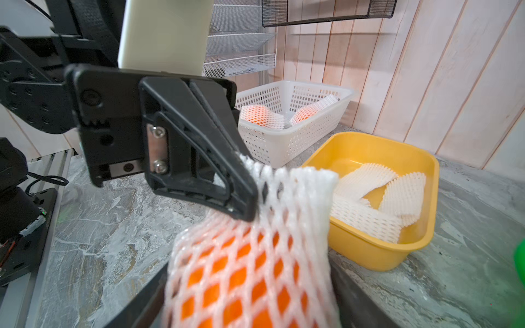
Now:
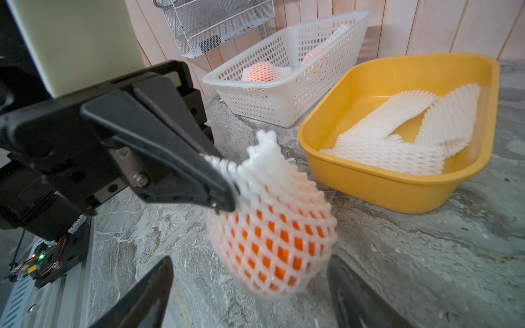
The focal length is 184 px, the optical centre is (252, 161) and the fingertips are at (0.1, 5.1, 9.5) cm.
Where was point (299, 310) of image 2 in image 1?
out of view
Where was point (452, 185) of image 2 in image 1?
[406, 253]
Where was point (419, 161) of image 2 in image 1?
[383, 227]
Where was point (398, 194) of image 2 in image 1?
[367, 253]
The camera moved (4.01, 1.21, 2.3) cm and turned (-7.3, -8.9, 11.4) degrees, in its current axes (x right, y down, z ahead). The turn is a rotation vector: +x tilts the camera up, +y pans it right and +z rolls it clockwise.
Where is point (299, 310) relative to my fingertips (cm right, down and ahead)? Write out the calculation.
Match in image 1: out of view, so can't triangulate
Depth ≈ 16.3 cm
Right of the camera ≈ 4.3 cm
Down from the camera ≈ 12.4 cm
From the fingertips = (right, down, depth) - fingertips = (4.3, 12.4, 16.3) - (0.1, 5.1, 9.5) = (4.2, 7.3, 6.8) cm
Between the fingers? no
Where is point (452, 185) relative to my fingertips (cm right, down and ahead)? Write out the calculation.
Match in image 1: (406, 253)
Lens distortion: small
With the camera's turn undone = (406, 253) rotated by (7.3, 8.9, -11.4) degrees = (468, 200)
Disparity in x = 468 - 452 = 16 px
Pixels from centre = 468 - 252 = 216 px
Depth = (focal length · move right - pixels from centre · move ahead) / disparity = (184 · 4.01 - 216 · 2.3) / 16 = (737.84 - 496.8) / 16 = 241.04 / 16 = 15.1 cm
Right of the camera ≈ 16.6 cm
Down from the camera ≈ 1.8 cm
From the fingertips = (right, down, depth) - fingertips = (16.6, 1.8, 15.1) - (0.1, 5.1, 9.5) = (16.5, -3.3, 5.6) cm
Between the fingers? no
